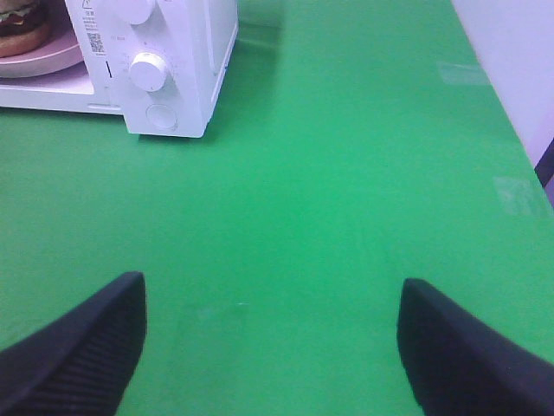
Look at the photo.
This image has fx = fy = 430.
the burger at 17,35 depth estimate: 56 cm
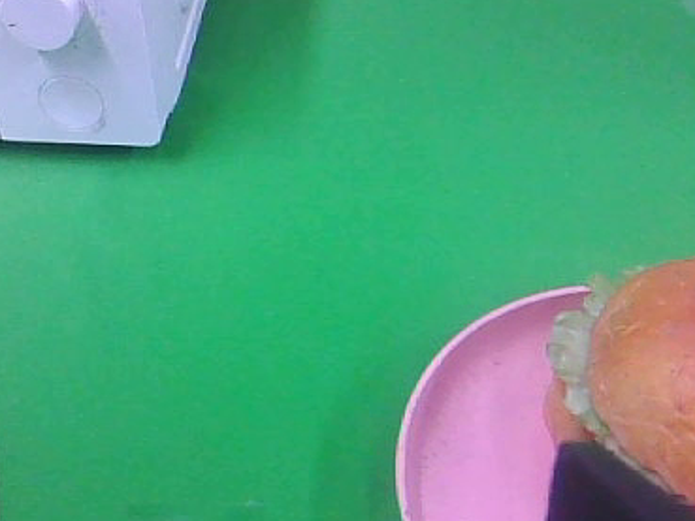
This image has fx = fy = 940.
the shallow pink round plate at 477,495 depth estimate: 39 cm
